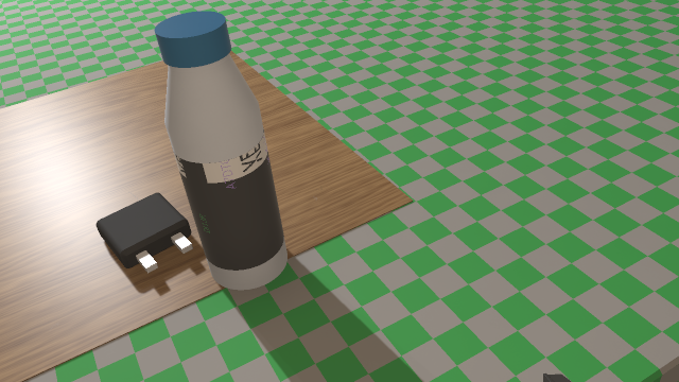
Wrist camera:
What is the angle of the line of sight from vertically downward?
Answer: 53 deg
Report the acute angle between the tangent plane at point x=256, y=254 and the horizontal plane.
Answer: 90 deg
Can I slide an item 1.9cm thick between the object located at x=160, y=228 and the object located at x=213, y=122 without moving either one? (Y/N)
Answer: N
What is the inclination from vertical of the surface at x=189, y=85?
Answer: 18 deg
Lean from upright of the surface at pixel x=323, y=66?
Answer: 90 deg
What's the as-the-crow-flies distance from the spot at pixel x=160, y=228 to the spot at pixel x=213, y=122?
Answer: 11.1cm
